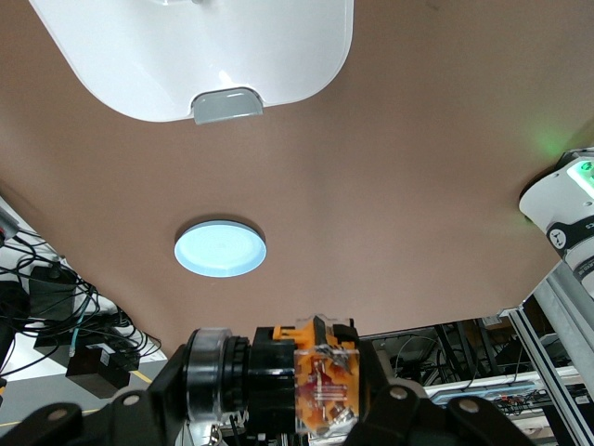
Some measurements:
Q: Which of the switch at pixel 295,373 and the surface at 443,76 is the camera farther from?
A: The surface at 443,76.
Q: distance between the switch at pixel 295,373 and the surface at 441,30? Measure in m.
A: Around 0.475 meters.
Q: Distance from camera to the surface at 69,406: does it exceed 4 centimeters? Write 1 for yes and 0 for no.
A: 1
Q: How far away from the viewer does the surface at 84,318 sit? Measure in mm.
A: Around 879 millimeters.
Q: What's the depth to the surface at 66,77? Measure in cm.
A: Around 44.7 centimeters.
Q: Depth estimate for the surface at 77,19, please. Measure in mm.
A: Around 265 millimeters.
